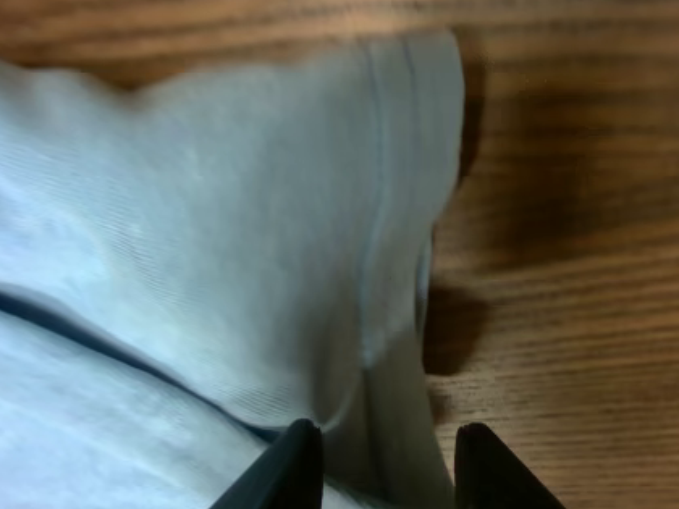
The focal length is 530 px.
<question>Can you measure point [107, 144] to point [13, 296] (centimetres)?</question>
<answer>Roughly 5 centimetres in a straight line.</answer>
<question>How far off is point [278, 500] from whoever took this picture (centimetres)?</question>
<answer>Depth: 7 centimetres.</answer>
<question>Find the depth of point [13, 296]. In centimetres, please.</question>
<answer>Its depth is about 13 centimetres.</answer>
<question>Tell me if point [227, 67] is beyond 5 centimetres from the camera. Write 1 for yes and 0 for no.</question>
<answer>1</answer>
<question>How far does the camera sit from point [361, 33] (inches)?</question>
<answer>4 inches.</answer>
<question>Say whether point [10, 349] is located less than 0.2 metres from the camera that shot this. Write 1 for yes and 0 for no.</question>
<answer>1</answer>
